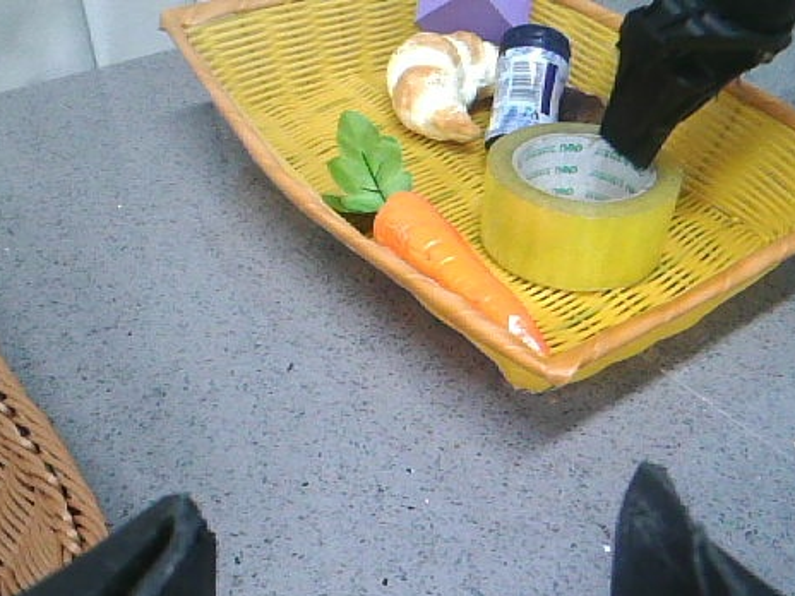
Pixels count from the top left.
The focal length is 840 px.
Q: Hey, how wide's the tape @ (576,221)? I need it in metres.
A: About 0.10 m.
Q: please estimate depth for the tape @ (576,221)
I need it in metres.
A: About 0.44 m.
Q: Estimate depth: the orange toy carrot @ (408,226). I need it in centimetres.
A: About 46 cm.
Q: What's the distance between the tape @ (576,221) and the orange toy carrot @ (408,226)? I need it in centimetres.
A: About 9 cm.
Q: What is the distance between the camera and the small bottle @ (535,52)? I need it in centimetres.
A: About 54 cm.
